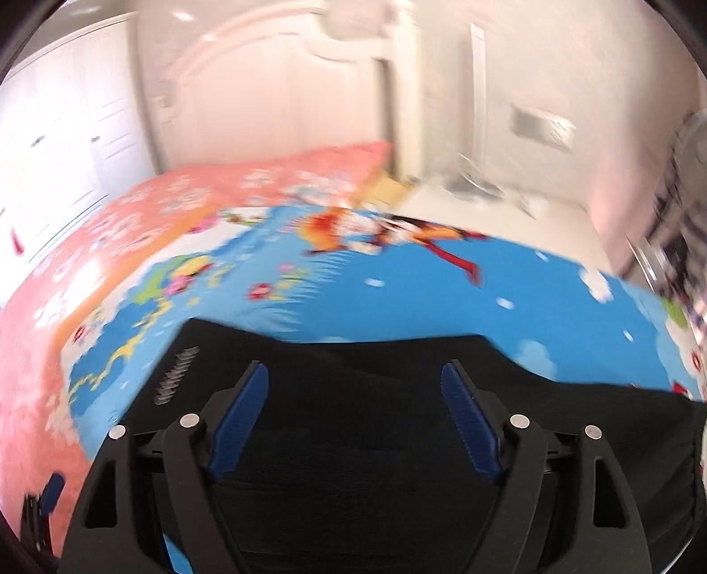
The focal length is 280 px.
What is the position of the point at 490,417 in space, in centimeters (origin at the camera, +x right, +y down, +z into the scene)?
(4.1, 3.9, 6.9)

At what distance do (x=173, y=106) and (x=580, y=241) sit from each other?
72.09 inches

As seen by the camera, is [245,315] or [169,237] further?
[169,237]

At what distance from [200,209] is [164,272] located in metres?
0.314

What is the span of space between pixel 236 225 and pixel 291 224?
0.151m

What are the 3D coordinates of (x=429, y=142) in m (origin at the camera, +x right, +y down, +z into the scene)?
(0.221, -0.427, 0.713)

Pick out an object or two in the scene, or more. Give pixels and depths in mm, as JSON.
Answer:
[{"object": "pants", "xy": [375, 427], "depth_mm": 196}]

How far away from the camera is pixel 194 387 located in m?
0.205

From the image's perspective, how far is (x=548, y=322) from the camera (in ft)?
0.879

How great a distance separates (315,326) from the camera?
0.303 metres

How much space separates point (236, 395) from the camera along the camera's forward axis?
82 millimetres

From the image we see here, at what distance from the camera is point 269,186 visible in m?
0.675

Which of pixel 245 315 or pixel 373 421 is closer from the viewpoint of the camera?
pixel 373 421

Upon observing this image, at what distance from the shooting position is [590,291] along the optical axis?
11.51 inches

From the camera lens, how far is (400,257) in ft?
1.261

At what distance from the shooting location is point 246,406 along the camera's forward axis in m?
0.086

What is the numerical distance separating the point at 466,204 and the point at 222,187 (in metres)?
0.734
